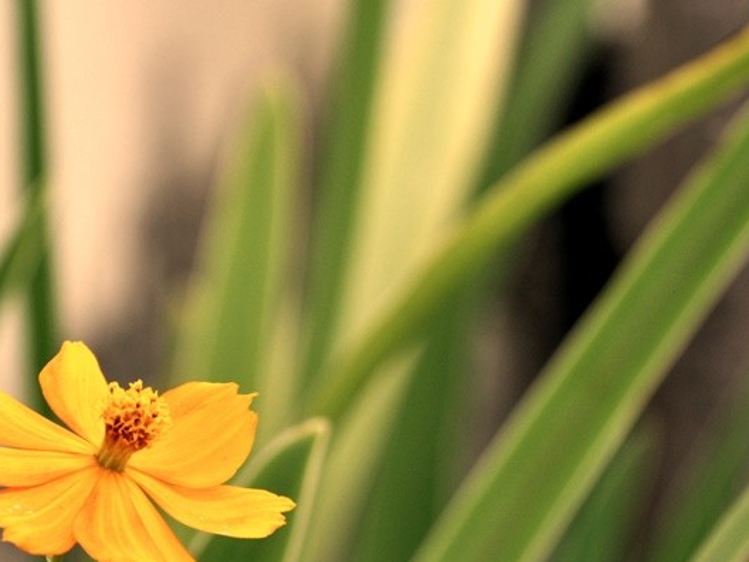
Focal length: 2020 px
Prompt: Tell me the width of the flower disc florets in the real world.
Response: 0.010 m

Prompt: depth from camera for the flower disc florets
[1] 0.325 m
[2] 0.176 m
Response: 1

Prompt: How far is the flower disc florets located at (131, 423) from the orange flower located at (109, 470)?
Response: 0.024 m

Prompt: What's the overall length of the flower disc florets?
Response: 0.014 m

